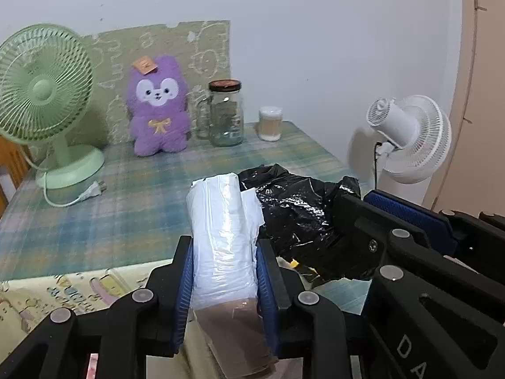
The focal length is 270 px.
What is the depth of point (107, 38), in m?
0.531
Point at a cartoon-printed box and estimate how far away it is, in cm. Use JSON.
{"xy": [42, 299], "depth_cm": 19.0}
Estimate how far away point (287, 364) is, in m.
0.212
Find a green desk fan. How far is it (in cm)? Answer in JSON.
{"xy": [42, 95], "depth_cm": 36.4}
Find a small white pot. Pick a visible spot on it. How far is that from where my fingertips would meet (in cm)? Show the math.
Where the fingertips would meet: pixel (221, 245), depth: about 13.1 cm
Small white pot: pixel (271, 123), depth: about 61.7 cm
Ahead = object depth - fingertip depth = 61.7 - 13.1 = 48.6 cm
Right of the fingertips: about 11.5 cm
Down from the fingertips: about -15.2 cm
Total distance = sqrt(ahead^2 + right^2 + down^2) = sqrt(48.6^2 + 11.5^2 + (-15.2)^2) = 52.2 cm
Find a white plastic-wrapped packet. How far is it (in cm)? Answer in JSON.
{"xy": [221, 215], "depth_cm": 11.6}
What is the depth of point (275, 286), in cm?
8.4
